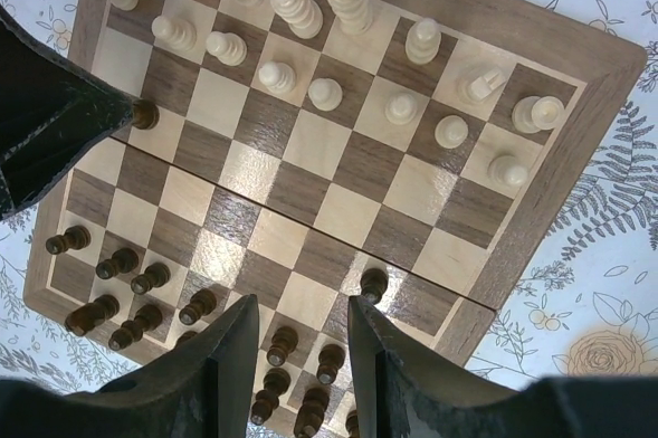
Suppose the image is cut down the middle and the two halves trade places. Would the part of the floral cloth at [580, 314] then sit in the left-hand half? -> yes
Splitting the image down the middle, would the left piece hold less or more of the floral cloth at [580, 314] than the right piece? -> less
